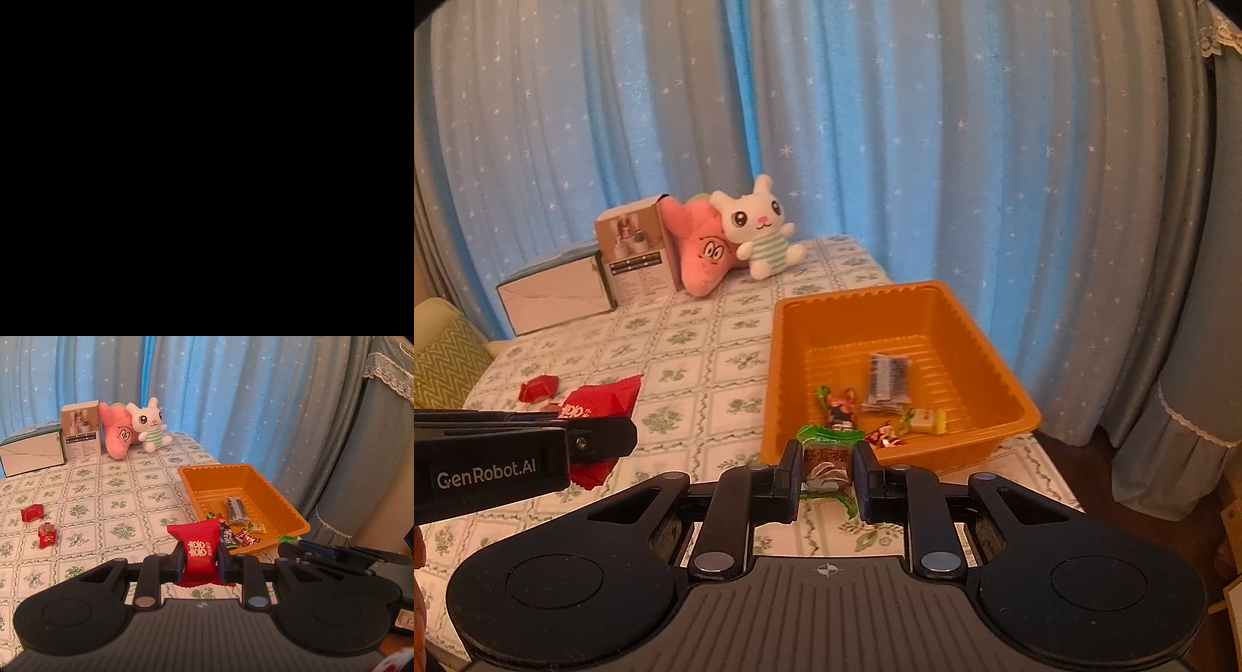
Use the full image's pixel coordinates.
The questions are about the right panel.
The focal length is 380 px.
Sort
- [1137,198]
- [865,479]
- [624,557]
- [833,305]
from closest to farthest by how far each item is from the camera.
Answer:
[624,557] → [865,479] → [833,305] → [1137,198]

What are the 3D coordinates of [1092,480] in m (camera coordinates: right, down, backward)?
(0.918, 0.424, -1.064)

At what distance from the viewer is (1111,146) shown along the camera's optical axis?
0.683 m

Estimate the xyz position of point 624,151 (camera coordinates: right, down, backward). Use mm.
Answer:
(-533, -549, -825)

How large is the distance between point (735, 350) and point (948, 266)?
2.170 feet

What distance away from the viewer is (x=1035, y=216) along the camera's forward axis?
2.844ft

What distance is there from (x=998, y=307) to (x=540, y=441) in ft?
3.637

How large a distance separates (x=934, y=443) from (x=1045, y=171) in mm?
887

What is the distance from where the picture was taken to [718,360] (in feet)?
1.655

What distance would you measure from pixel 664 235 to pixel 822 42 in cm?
54.1

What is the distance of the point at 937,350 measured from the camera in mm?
460

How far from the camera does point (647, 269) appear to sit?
0.681m

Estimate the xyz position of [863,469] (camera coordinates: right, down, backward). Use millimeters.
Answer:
(11, 33, -110)

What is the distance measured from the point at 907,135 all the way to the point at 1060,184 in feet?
1.388

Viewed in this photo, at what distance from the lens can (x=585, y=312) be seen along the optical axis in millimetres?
675

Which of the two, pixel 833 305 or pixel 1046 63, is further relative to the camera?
pixel 1046 63

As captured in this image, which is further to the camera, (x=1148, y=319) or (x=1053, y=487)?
(x=1148, y=319)

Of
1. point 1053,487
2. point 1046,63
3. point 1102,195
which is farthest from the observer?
point 1102,195

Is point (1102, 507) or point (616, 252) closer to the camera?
point (616, 252)

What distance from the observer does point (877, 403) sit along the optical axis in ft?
1.238

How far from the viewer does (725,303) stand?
643 mm

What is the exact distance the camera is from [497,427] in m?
0.077

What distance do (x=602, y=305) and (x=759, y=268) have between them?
0.331 m
